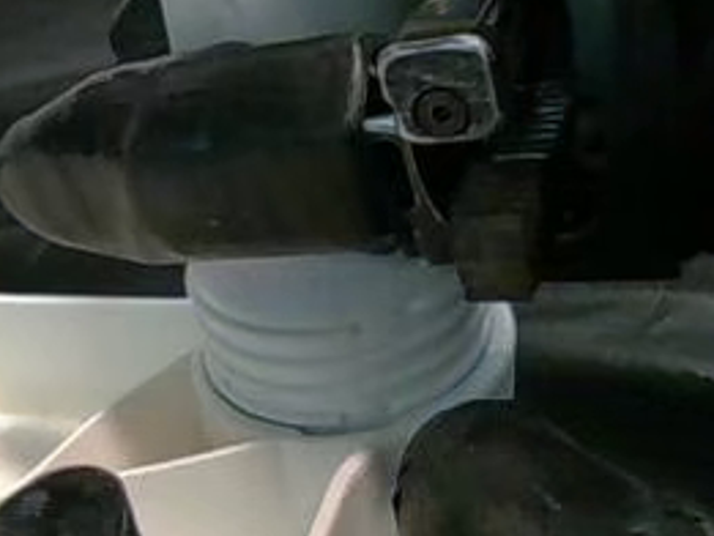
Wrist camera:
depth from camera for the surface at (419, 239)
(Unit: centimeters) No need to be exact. About 13 cm.
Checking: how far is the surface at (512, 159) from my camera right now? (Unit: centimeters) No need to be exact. About 12 cm.
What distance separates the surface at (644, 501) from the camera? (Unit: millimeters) About 77 mm.
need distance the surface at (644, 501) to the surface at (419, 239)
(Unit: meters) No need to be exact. About 0.06 m.
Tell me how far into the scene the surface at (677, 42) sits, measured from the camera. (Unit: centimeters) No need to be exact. About 12 cm.
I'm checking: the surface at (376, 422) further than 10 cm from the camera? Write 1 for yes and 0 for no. 1
